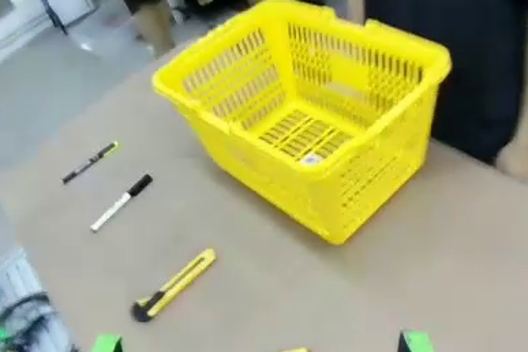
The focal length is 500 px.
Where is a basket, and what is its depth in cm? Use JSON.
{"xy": [304, 113], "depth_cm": 83.7}
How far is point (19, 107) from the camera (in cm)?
304.9
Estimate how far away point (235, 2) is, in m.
3.19
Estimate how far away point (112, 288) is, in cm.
70.3
